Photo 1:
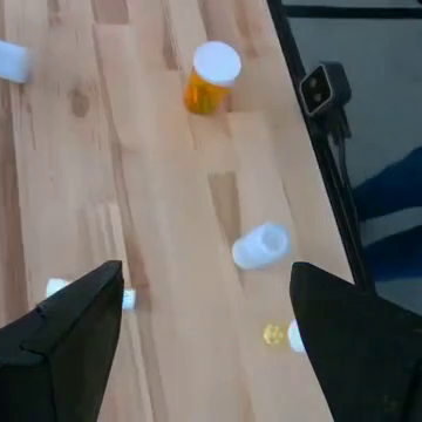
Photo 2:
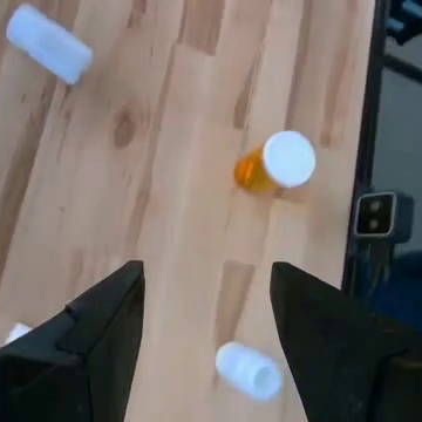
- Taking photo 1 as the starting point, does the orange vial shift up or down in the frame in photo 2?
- down
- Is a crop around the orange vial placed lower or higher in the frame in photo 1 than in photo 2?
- higher
